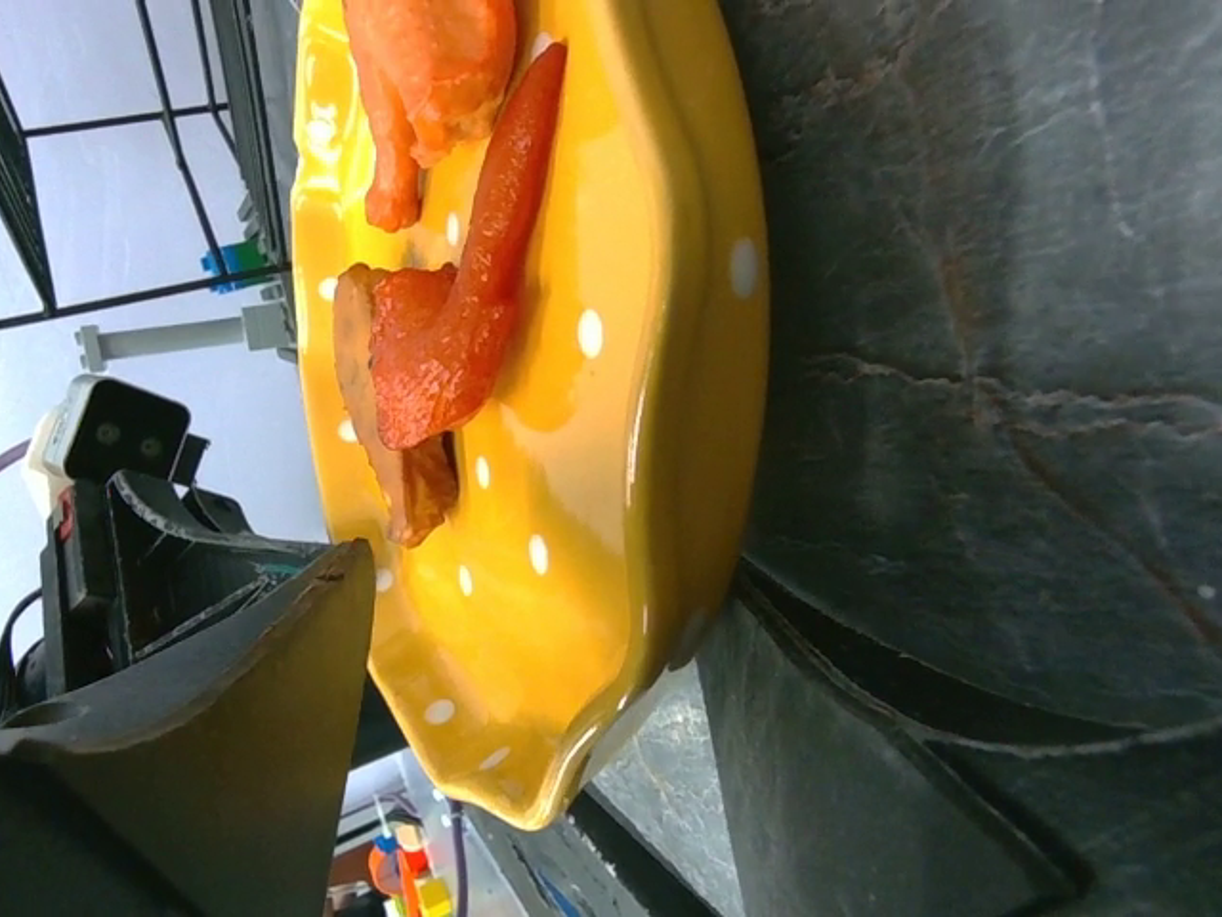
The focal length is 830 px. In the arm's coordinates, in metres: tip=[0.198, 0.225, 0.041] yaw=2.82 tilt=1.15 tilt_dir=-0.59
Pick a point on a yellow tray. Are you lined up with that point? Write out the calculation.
Yellow tray: pixel (554, 597)
Spot straight below the gripper: (544, 550)
Offset right in the image: about 0.004 m
Offset up in the image: about -0.007 m
Image right, in the arm's axes = (cos(yaw), sin(yaw)) = (cos(2.82), sin(2.82)) = (-0.949, 0.316)
Image up, in the arm's axes = (-sin(yaw), cos(yaw)) = (-0.316, -0.949)
Move = offset right * image right + offset up * image up = 0.004 * (-0.949, 0.316) + (-0.007) * (-0.316, -0.949) = (-0.002, 0.008) m
Target = tip + move = (0.198, 0.225) + (-0.002, 0.008) = (0.196, 0.233) m
Distance to move = sqrt((-0.002)^2 + 0.008^2) = 0.008 m
Lined up (within 0.02 m)? 0.008 < 0.02, so yes
